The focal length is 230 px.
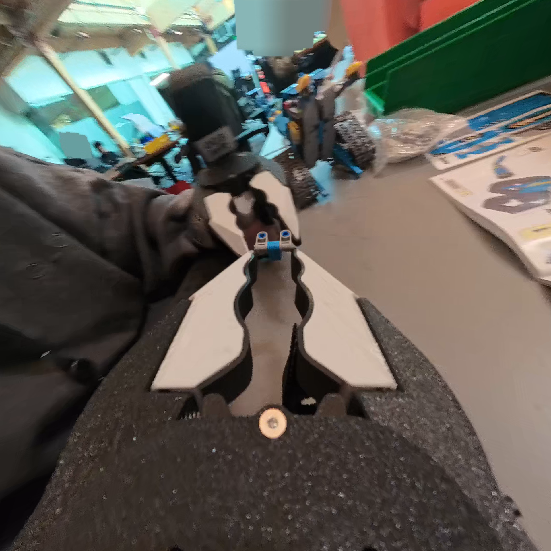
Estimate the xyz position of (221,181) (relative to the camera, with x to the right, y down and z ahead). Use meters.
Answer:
(-0.056, -0.097, 0.240)

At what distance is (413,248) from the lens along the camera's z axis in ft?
0.792

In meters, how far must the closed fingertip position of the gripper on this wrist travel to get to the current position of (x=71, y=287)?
0.347

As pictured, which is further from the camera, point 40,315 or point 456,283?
point 40,315

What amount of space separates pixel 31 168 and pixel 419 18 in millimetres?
742

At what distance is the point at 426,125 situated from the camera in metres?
0.322

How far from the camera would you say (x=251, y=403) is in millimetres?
203

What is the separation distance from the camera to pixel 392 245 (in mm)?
258

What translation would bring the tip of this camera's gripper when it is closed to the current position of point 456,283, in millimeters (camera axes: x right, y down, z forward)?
(156, 22, 46)

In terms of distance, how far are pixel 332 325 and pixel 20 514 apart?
42.6cm

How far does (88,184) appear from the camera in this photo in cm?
36.5

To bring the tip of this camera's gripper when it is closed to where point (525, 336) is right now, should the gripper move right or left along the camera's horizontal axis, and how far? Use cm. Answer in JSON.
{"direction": "right", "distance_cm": 16.8}

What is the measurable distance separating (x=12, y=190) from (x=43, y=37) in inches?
248.71

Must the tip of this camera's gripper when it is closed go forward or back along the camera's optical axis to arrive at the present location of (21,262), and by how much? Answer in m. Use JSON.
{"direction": "forward", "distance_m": 0.141}

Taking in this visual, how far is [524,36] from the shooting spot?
0.323 meters

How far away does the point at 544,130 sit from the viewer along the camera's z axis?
0.278 meters

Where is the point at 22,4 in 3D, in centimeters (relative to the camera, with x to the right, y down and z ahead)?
(-372.2, -399.7, 340.5)

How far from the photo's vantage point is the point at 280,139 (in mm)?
771

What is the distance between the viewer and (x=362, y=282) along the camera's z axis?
0.788 feet

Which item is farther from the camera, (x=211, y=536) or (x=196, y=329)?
(x=196, y=329)

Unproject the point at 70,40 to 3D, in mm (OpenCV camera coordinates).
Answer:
(-3893, -4453, 4382)

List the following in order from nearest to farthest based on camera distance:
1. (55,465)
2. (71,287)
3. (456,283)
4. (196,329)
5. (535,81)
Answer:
(196,329) → (456,283) → (55,465) → (71,287) → (535,81)

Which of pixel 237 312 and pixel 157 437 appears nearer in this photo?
pixel 157 437

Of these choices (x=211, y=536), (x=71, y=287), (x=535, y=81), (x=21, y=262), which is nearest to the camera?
(x=211, y=536)

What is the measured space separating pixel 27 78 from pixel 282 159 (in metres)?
6.934

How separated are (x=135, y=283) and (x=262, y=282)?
0.250 m

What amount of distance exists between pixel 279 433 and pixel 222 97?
264 mm
